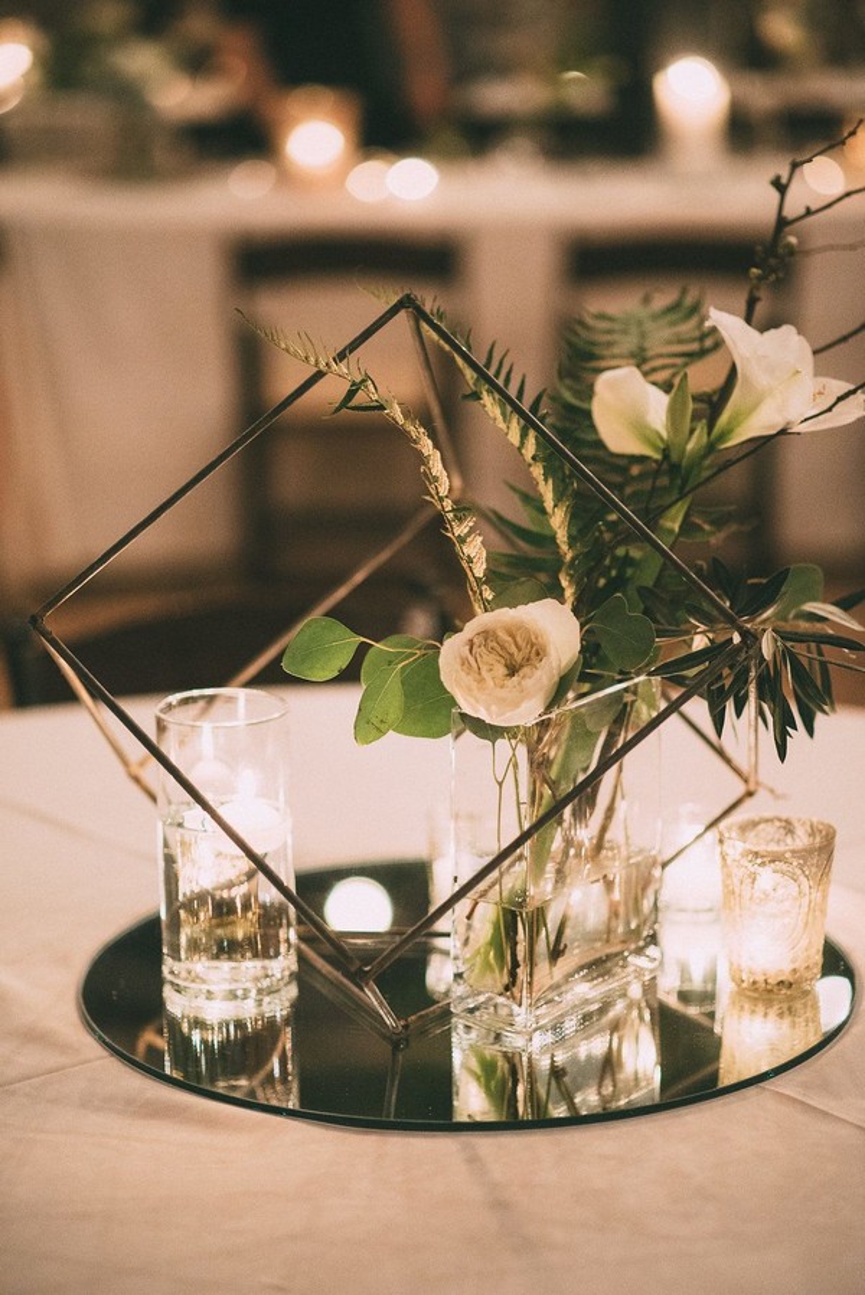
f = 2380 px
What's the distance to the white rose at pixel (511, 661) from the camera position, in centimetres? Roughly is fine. The white rose at pixel (511, 661) appears at a camera distance of 105 cm.
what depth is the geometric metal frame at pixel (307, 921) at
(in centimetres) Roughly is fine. Looking through the camera, the geometric metal frame at pixel (307, 921) is about 112 cm away.
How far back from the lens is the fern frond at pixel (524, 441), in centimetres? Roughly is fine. In this image, the depth of the fern frond at pixel (524, 441) is roughly 110 cm.
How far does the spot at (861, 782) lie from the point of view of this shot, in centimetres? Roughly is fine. In this image, the depth of the spot at (861, 782) is roughly 154 cm.
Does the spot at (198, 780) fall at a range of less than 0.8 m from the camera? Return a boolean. false
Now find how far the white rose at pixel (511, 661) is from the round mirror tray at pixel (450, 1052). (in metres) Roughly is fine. The actual distance between the round mirror tray at pixel (450, 1052) and the white rose at pixel (511, 661) is close to 0.20 m.
